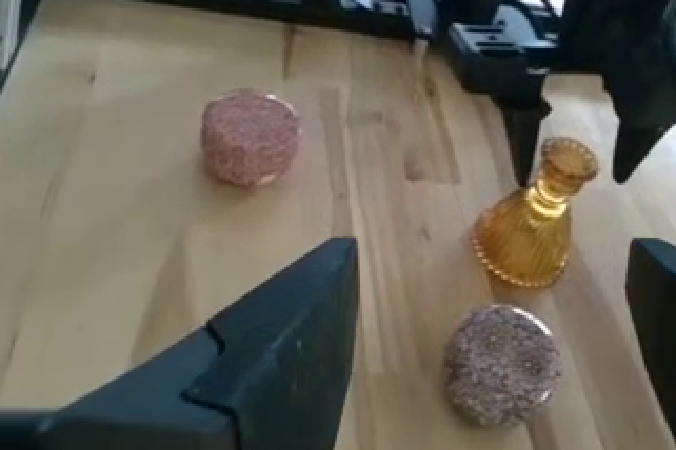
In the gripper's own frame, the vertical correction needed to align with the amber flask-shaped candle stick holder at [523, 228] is 155 mm down.
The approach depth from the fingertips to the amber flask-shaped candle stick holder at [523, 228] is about 309 mm.
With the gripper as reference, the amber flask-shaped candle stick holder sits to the right.
